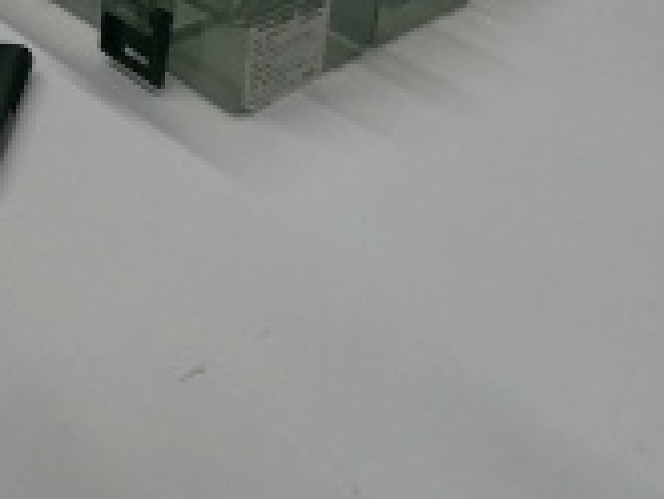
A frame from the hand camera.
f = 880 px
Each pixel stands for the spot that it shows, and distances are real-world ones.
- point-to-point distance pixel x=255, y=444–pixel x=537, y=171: 12.5cm
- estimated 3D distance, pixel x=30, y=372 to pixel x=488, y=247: 11.6cm
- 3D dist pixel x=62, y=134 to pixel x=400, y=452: 13.1cm
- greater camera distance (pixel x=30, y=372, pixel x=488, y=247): pixel x=488, y=247
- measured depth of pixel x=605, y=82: 29.8cm
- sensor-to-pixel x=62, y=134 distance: 24.2cm
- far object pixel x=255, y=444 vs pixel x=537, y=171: pixel x=537, y=171
